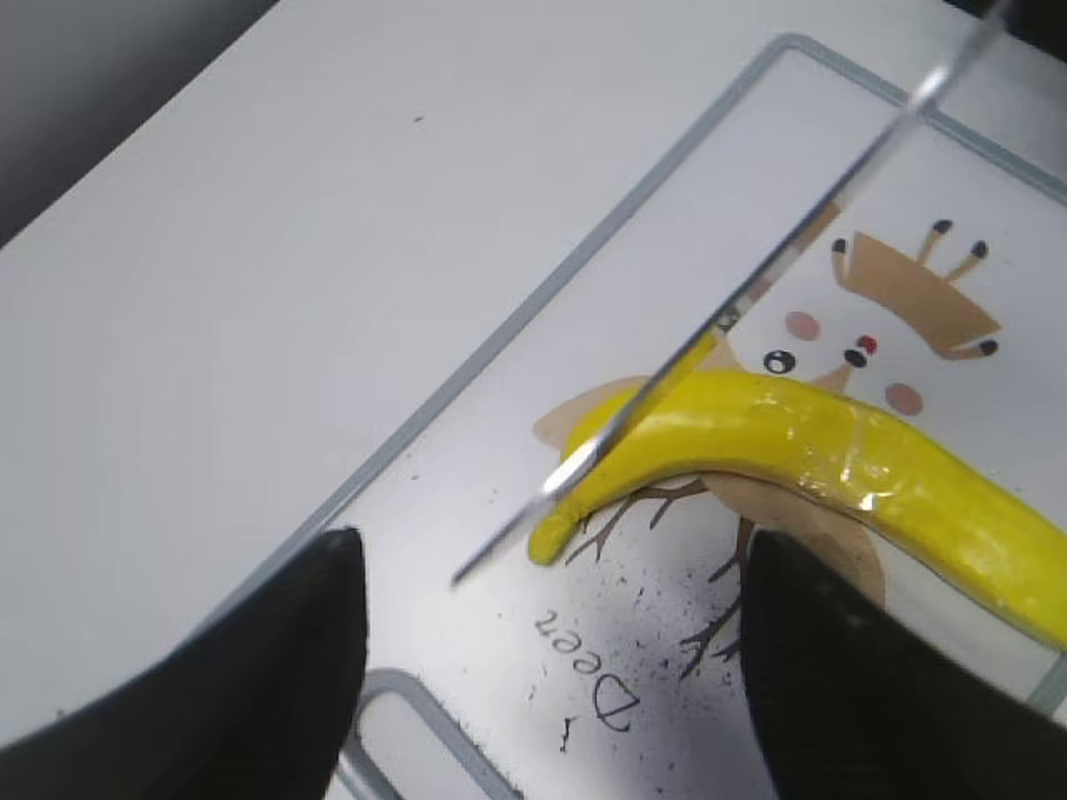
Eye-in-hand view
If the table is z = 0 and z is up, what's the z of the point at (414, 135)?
0 inches.
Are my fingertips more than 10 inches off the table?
Nope.
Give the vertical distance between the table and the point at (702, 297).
0 inches.
